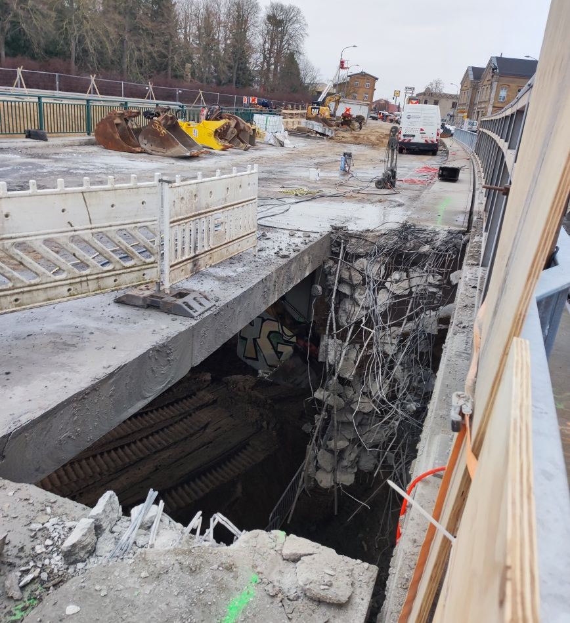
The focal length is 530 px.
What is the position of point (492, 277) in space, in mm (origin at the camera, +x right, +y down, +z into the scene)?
(1026, -167, 2631)

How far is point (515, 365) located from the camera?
1042mm

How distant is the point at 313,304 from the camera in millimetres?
10117

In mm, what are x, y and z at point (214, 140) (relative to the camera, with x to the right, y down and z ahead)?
(-2870, -6954, 21594)

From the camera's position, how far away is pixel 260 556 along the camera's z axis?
3.26 meters

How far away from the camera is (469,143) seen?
30.5m

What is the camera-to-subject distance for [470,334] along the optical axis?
5.21 m

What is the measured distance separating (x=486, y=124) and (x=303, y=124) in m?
24.8

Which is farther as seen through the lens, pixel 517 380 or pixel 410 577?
pixel 410 577

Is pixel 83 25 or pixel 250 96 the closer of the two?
pixel 83 25

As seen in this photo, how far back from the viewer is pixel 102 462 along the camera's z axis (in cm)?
891

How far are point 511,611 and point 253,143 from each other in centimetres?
2587

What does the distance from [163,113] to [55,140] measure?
4.07 metres

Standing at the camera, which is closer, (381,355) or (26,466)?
(26,466)

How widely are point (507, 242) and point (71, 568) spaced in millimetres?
2840

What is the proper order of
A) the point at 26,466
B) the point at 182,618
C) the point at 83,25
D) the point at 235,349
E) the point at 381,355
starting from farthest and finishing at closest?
the point at 83,25 > the point at 235,349 > the point at 381,355 > the point at 26,466 > the point at 182,618

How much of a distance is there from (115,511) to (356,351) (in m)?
6.94

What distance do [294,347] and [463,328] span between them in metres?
7.58

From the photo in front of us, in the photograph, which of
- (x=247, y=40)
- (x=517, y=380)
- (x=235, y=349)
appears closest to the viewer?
(x=517, y=380)

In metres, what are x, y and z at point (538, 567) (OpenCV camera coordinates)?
(0.31, 0.31, 0.65)

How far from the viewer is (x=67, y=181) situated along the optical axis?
37.7ft

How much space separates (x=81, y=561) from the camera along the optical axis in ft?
9.96

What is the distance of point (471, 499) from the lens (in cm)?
121
